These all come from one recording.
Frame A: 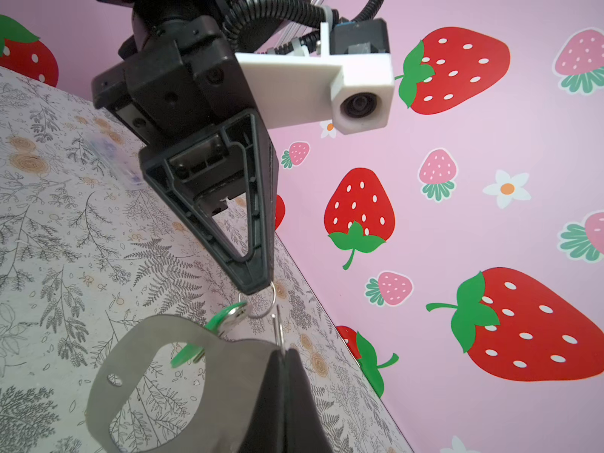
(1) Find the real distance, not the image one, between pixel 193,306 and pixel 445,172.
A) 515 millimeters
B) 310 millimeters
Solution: A
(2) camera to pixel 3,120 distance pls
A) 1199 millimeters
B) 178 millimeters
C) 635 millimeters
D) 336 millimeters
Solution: D
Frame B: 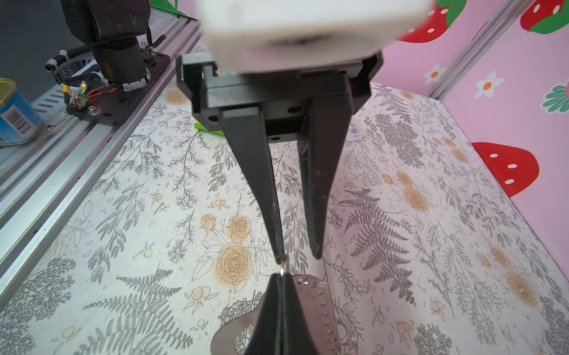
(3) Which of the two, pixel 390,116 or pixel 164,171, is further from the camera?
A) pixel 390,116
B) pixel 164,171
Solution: A
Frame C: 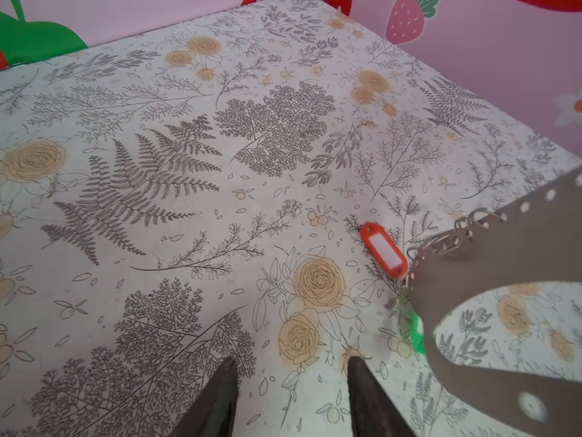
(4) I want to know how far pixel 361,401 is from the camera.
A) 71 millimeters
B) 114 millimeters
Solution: A
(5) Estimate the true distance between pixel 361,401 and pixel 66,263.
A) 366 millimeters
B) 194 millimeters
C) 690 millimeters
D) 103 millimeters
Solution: B
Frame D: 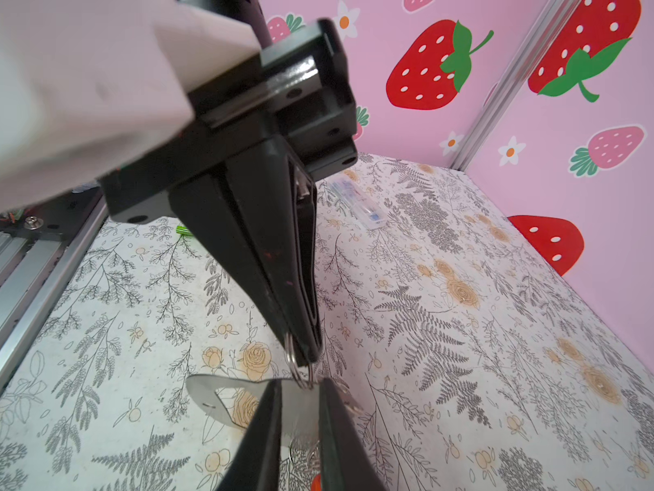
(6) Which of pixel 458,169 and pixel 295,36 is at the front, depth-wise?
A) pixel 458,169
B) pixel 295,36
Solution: B
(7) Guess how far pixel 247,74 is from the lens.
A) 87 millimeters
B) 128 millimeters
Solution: A
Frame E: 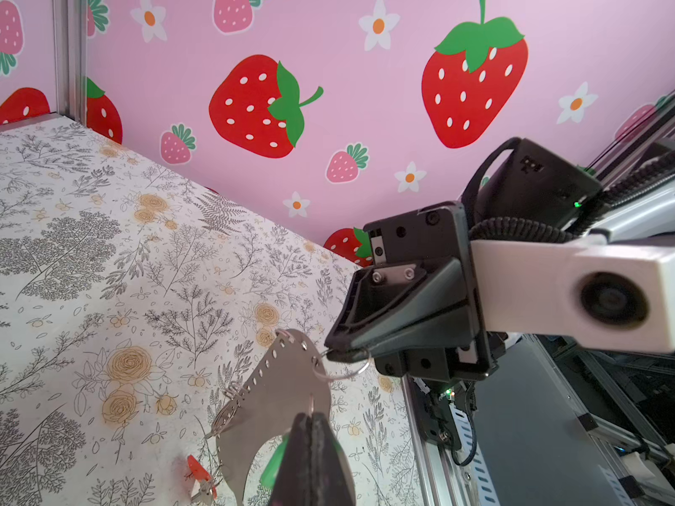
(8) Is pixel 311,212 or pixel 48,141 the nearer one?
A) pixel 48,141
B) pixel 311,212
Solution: A
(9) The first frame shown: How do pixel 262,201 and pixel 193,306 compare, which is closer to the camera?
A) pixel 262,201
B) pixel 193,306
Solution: A
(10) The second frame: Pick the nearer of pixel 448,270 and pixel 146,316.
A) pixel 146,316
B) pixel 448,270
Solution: A
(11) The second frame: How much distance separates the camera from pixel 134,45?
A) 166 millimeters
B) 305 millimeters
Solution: B
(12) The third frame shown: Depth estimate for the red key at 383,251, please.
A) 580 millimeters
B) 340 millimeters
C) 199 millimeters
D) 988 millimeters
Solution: C
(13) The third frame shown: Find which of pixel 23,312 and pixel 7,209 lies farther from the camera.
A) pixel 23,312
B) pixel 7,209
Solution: B
